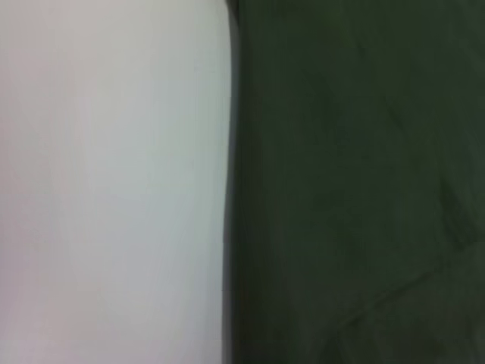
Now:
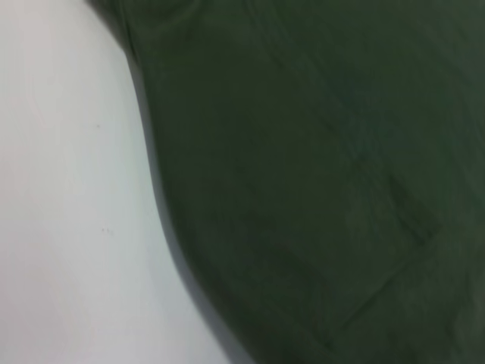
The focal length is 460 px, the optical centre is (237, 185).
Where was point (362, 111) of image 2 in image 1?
[426, 112]
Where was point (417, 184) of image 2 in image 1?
[464, 194]
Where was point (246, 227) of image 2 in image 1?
[306, 193]
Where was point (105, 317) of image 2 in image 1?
[172, 240]
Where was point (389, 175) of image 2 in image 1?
[441, 179]
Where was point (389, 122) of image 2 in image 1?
[449, 129]
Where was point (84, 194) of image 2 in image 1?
[171, 125]
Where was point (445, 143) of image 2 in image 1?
out of view
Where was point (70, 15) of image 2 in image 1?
out of view
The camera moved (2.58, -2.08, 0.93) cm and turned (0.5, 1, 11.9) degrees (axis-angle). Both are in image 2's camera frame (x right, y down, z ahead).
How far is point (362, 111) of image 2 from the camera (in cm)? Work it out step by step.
Match in image 1: (426, 112)
Lens distortion: small
Without the rotation = (426, 112) rotated by (-0.5, -1, -11.9) degrees = (398, 80)
Disparity in x = 398 - 362 = 36 px
Pixels from centre = 398 - 237 = 161 px
Depth = (focal length · move right - pixels from centre · move ahead) / disparity = (460 · 2.58 - 161 · 0.93) / 36 = (1186.8 - 149.73) / 36 = 1037.07 / 36 = 28.8 cm
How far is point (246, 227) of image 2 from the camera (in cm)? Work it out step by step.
Match in image 1: (306, 193)
Lens distortion: small
Without the rotation = (306, 193) rotated by (-0.5, -1, -11.9) degrees = (298, 183)
Disparity in x = 298 - 246 = 52 px
Pixels from centre = 298 - 237 = 61 px
Depth = (focal length · move right - pixels from centre · move ahead) / disparity = (460 · 2.58 - 61 · 0.93) / 52 = (1186.8 - 56.73) / 52 = 1130.07 / 52 = 21.7 cm
